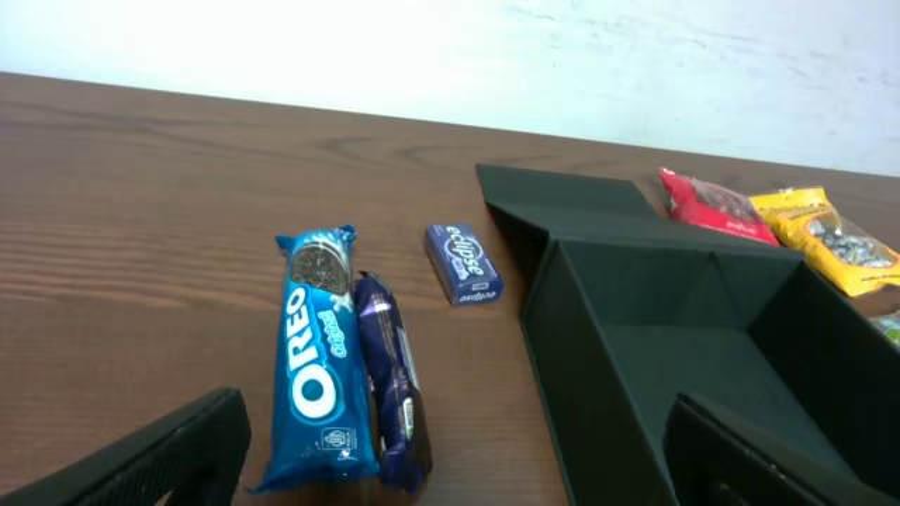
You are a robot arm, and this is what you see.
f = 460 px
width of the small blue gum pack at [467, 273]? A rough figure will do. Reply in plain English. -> The physical width of the small blue gum pack at [467, 273] comes out to 4 cm.
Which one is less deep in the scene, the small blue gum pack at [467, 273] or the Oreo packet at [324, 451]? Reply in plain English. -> Between the small blue gum pack at [467, 273] and the Oreo packet at [324, 451], the lens is nearest to the Oreo packet.
